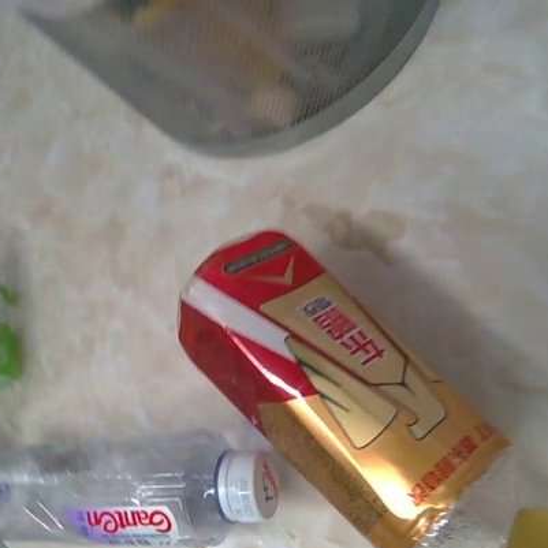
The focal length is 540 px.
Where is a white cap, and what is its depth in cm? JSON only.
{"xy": [238, 487], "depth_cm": 23.5}
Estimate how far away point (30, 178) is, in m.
0.428
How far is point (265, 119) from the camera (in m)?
0.296
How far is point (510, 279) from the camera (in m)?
0.245
